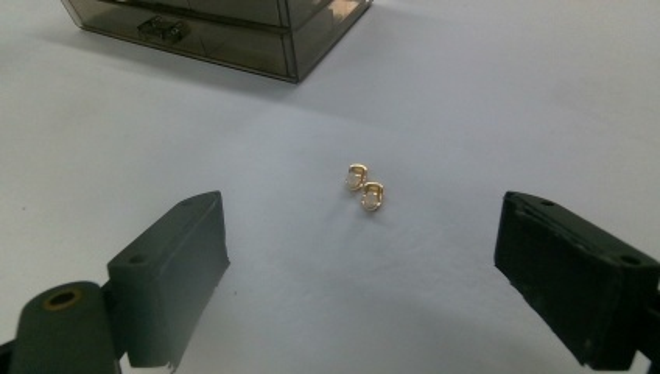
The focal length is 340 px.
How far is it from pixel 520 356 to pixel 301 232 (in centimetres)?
9.6

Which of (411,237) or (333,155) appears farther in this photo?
(333,155)

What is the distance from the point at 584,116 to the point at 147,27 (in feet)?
0.990

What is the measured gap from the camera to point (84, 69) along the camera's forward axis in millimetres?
257

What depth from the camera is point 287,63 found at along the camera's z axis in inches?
8.51

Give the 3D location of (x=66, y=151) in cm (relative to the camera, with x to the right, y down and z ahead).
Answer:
(-15.7, -2.1, 20.0)

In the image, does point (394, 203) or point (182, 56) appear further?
point (182, 56)

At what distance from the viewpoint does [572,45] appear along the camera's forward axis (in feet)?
0.763

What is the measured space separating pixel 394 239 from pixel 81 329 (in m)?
0.119

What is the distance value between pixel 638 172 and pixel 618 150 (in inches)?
0.58

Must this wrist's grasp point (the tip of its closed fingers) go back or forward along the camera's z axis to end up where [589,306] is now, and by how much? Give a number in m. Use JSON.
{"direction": "back", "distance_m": 0.044}

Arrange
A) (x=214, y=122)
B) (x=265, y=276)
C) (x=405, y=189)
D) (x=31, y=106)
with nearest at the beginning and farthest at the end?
(x=265, y=276) → (x=405, y=189) → (x=214, y=122) → (x=31, y=106)

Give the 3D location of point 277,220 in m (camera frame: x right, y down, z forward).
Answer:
(-0.024, 0.016, 0.160)

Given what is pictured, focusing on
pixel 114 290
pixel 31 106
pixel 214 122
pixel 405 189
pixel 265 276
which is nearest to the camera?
pixel 114 290

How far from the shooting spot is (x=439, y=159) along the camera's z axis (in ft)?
0.581

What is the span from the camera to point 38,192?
0.180 metres

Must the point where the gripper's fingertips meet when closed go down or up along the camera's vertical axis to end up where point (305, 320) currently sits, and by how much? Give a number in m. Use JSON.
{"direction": "down", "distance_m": 0.045}

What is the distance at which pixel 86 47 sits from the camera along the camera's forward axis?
279 mm

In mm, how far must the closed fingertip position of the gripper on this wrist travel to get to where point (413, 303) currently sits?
50

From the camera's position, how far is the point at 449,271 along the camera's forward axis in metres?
0.139

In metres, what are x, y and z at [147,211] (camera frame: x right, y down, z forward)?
(-0.091, 0.012, 0.168)

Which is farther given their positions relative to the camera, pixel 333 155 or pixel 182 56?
pixel 182 56

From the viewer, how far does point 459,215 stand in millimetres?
156

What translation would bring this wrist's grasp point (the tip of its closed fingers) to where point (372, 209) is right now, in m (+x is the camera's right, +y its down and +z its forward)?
(0.011, 0.004, 0.047)

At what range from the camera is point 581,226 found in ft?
0.245

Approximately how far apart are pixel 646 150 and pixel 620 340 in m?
0.158

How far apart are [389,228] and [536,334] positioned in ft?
0.220
